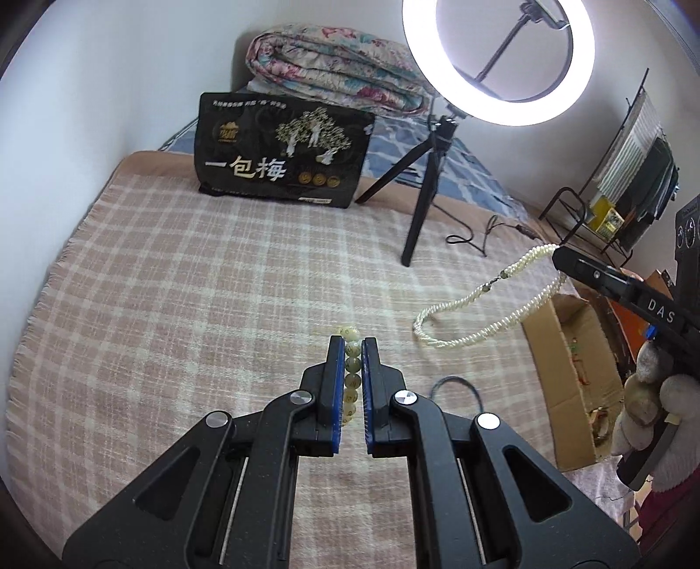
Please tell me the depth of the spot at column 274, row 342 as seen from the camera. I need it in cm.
Close to 23.5cm.

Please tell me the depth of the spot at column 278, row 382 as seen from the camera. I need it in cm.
Close to 21.2cm.

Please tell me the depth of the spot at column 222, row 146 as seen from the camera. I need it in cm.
Close to 29.6cm.

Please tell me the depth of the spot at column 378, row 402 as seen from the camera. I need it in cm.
Close to 7.4cm.

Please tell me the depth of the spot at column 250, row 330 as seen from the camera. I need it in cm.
Close to 23.5cm.

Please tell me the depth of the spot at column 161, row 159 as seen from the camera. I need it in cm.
Close to 34.5cm.

